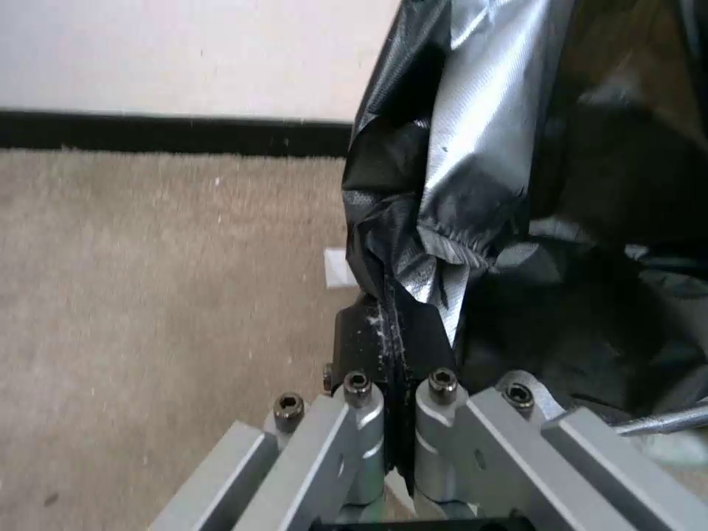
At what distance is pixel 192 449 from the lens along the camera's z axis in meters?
0.381

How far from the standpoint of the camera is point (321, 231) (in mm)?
542

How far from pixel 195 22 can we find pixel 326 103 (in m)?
0.198

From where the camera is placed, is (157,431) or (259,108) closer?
(157,431)

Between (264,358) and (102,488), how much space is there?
185mm

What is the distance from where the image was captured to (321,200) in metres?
0.571

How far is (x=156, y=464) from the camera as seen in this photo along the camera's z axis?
37.0cm

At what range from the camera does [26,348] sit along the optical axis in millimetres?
408

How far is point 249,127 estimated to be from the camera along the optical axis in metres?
0.568

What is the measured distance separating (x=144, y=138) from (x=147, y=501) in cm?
40.1

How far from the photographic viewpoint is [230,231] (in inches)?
20.48

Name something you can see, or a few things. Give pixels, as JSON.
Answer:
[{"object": "film", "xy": [456, 193]}]

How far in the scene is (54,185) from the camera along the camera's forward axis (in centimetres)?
51.8

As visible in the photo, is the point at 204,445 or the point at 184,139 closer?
the point at 204,445

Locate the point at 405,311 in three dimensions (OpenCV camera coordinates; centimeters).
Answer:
(1.9, 1.2, 13.0)

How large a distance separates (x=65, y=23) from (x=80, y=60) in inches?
1.39

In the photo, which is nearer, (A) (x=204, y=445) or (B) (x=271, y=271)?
(A) (x=204, y=445)

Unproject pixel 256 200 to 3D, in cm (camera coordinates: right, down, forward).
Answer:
(-15.1, -8.0, 55.3)
